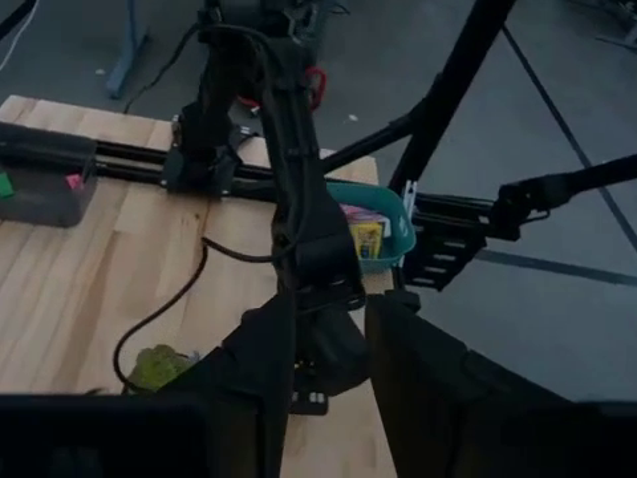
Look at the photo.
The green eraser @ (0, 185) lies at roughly 0.672 metres from the camera.
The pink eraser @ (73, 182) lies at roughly 0.713 metres from the camera.
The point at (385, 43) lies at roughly 3.359 metres from the camera.
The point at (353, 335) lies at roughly 0.412 metres from the camera.
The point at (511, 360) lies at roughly 1.748 metres from the camera.
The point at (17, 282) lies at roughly 0.588 metres from the camera.
